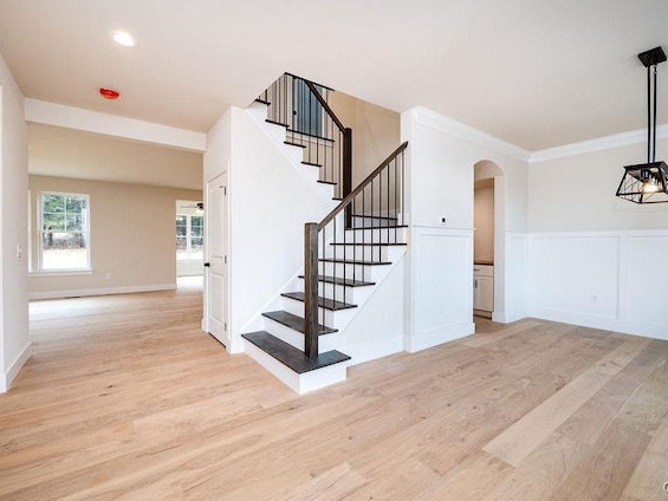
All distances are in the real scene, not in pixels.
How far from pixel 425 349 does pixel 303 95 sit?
394cm

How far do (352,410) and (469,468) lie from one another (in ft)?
2.59

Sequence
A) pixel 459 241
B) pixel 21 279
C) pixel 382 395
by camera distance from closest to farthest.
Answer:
pixel 382 395 → pixel 21 279 → pixel 459 241

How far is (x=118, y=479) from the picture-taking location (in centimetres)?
153

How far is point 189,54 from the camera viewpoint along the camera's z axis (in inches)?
94.0

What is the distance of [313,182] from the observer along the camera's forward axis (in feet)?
12.7

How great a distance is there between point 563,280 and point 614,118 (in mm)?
2237

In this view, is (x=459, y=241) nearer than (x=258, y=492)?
No

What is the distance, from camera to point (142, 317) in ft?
16.1

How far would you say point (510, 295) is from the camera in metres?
4.76

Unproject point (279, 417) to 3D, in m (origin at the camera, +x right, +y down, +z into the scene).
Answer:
(-0.36, 1.11, 2.10)

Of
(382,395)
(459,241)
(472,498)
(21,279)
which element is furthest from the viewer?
(459,241)

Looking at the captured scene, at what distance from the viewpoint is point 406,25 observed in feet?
6.90

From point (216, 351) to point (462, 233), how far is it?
10.4ft

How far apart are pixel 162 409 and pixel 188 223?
355 inches

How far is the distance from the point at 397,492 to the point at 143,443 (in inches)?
56.5

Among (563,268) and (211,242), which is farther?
(563,268)

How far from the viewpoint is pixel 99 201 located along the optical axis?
7159mm

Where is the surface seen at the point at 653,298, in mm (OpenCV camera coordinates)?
(3947, 594, 4033)

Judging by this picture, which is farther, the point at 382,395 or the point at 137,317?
the point at 137,317

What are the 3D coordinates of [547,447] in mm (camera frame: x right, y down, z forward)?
(1217, 1123, 1842)

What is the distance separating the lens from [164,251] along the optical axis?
7.95 meters

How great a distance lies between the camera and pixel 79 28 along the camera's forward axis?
2.08 metres
